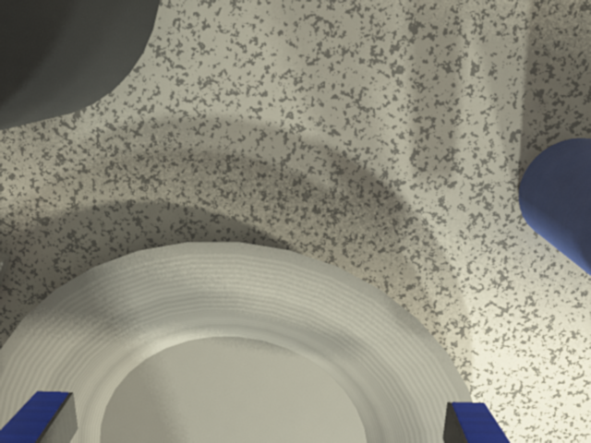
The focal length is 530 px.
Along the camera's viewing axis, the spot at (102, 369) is 16.8cm out.
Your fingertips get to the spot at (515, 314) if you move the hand 7.8cm to the right, 1.6cm up and 2.9cm forward.
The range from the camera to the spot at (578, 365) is 17.0cm.
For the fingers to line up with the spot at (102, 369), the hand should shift 5.1cm to the left.
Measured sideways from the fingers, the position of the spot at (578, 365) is 10.0cm to the right.
